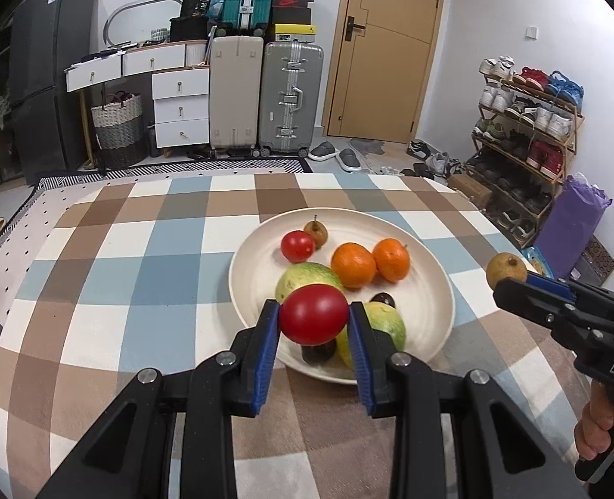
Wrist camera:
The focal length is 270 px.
Q1. Estimate the distance from the camera to pixel [269, 156].
A1. 62.1 inches.

Q2. Say whether pixel [238, 351] is located less than 2 inches from the camera that shot this. (Y/N)
A2. N.

Q3. I want the one farther from the camera, pixel [451, 104] or pixel [215, 188].
A3. Pixel [451, 104].

Q4. How far from the camera would you say pixel [185, 168] is?
A4. 53.8 inches.

Q5. Which is at less depth: pixel [401, 181] or pixel [508, 140]?
A5. Pixel [401, 181].

Q6. Compute the norm of the vector from pixel [215, 188] to pixel [401, 181].
A6. 12.6 inches.

